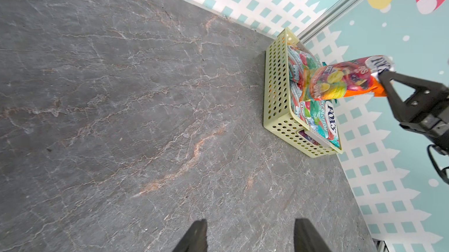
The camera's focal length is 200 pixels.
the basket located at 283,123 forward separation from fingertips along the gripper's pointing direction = 30cm
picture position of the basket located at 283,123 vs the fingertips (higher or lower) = higher
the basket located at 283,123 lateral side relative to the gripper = right
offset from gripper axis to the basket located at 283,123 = 7cm to the right / 10cm down
